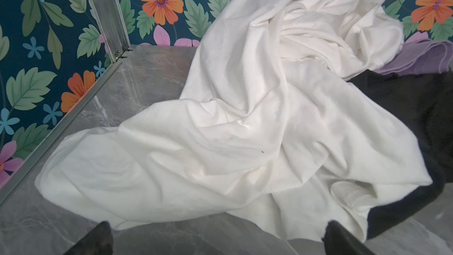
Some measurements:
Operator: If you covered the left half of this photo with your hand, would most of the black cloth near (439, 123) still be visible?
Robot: Yes.
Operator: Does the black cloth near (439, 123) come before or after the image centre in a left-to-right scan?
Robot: After.
